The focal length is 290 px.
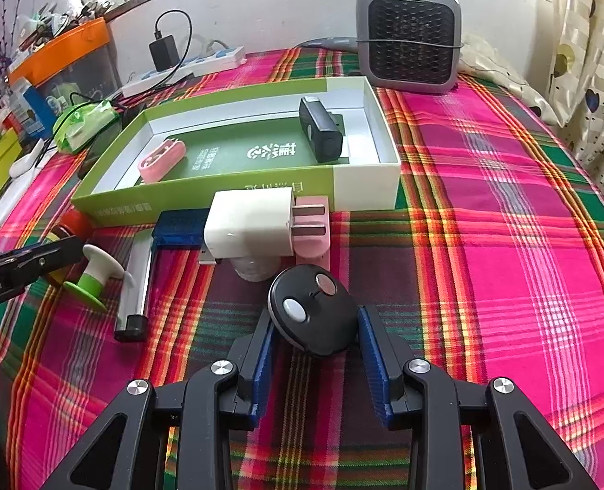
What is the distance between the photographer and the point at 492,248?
14.1 cm

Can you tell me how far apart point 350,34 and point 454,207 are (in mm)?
472

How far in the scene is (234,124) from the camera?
259mm

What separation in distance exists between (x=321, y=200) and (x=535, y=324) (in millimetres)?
138

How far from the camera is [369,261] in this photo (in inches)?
5.83

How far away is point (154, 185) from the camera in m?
0.155

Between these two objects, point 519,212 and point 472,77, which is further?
point 472,77

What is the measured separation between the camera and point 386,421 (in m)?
0.064

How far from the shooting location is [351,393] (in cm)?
10.8

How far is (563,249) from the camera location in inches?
5.11

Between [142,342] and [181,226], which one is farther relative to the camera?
[181,226]

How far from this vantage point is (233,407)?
67mm

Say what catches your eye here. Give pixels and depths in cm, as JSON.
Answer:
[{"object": "silver bar", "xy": [134, 286], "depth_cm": 14.4}, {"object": "grey heater", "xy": [409, 43], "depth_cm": 22.8}, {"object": "white charger", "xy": [249, 226], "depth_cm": 12.2}, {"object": "pink block", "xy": [313, 231], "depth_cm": 13.0}, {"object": "round black remote", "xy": [313, 324], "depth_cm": 10.6}]

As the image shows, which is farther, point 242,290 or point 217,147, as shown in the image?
point 217,147

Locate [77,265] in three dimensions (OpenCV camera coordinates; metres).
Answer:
(-0.176, 0.016, 0.173)

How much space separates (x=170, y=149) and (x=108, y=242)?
92mm

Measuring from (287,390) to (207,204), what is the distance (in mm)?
114

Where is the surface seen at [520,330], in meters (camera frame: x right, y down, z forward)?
(0.110, 0.044, 0.109)
